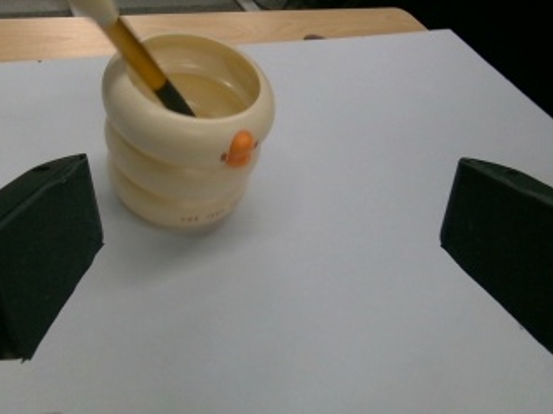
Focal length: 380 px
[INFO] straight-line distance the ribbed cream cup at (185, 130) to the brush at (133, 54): 42 millimeters
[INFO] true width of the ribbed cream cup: 94 millimeters
